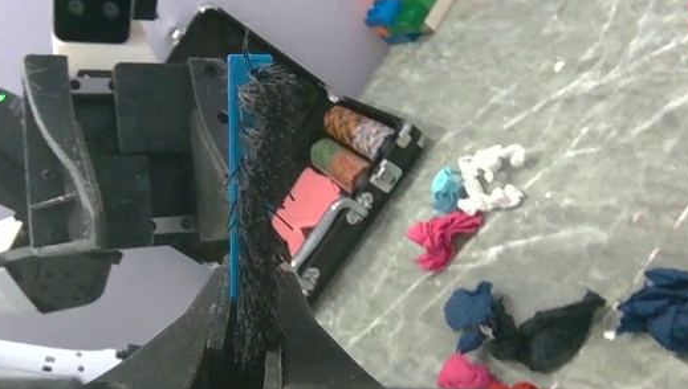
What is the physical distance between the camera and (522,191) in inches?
18.96

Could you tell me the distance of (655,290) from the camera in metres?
0.340

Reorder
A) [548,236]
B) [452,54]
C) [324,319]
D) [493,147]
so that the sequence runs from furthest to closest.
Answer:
1. [452,54]
2. [324,319]
3. [493,147]
4. [548,236]

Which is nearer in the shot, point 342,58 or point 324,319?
point 324,319

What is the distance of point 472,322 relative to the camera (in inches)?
16.54

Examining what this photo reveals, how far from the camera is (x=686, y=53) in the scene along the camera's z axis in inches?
17.05

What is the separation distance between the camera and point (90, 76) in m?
0.296

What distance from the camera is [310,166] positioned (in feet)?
2.483

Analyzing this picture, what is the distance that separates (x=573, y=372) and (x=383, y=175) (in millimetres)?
279

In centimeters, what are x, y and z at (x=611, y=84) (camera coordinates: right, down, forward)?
(20.5, -8.5, 47.1)

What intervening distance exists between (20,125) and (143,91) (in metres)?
0.102

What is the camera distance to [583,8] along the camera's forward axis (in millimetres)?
543

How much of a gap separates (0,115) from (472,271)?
1.186ft

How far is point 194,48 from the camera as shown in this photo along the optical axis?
0.717m

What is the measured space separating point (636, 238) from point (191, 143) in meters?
0.284

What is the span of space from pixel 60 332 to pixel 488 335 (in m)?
0.639

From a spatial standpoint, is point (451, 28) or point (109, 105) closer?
point (109, 105)

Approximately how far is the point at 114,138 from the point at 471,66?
0.441 m

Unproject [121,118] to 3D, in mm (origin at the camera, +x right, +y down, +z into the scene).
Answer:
(-116, -40, 290)

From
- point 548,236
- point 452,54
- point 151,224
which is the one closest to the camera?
point 151,224

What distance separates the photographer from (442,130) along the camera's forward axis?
2.013 ft

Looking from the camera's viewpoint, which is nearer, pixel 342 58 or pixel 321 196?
pixel 321 196

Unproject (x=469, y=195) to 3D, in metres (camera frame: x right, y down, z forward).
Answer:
(0.106, 0.001, 0.507)
